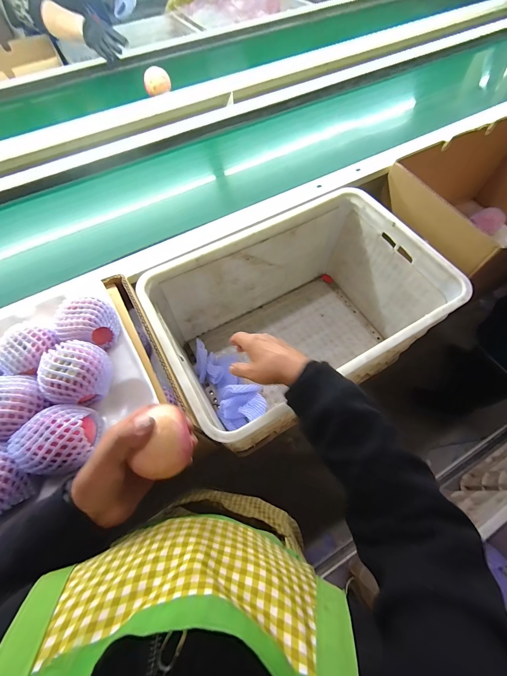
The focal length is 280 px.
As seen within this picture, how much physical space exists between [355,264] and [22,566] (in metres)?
0.767

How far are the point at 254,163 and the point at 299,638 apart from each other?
1583mm

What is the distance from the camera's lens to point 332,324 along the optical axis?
30.86 inches

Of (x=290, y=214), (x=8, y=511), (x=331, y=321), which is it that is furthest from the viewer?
(x=331, y=321)

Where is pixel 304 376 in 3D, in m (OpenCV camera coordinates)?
(0.057, 0.043, 0.314)

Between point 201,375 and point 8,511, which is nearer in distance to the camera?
point 8,511

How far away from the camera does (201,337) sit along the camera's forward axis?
0.763 m

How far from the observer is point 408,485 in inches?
10.29

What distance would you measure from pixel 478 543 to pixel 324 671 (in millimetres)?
178

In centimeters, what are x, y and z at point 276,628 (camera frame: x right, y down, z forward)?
(1.4, 17.6, 16.9)

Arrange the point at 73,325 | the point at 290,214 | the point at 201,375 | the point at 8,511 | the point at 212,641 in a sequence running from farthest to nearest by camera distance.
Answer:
1. the point at 201,375
2. the point at 290,214
3. the point at 73,325
4. the point at 8,511
5. the point at 212,641

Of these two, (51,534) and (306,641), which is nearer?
(306,641)

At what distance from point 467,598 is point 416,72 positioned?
199.7 cm

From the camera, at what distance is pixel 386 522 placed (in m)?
0.256

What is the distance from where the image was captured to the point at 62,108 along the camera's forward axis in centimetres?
103.9

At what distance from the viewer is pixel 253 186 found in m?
1.437

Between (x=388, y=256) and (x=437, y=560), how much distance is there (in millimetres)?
554

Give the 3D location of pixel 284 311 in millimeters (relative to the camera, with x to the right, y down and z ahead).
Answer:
(91, -76, 808)

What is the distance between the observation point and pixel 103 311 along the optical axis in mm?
386

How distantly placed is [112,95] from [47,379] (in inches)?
50.80

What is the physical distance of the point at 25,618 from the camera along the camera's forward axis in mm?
169

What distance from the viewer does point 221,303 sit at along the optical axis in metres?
0.700

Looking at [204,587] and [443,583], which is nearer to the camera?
[204,587]
